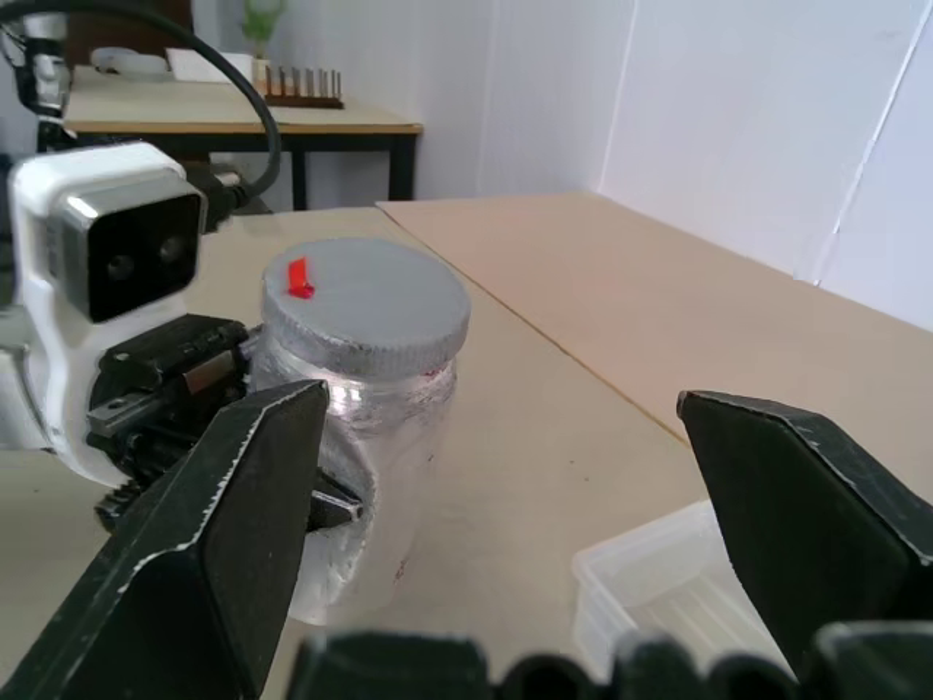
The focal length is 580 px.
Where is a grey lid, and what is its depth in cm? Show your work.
Location: (387, 312)
Endpoints: (264, 300), (469, 315)
Span in the image = √((469 - 264)² + (315 - 300)²) = 206 px
Actual span ≈ 5.7 cm
Distance = focal length × actual span / span in the image = 580 × 5.7 / 206 = 16.0 cm
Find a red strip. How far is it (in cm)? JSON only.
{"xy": [299, 285], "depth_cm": 16.2}
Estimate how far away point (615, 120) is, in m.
0.951
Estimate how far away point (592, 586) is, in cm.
21.8
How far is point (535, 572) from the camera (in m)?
0.284
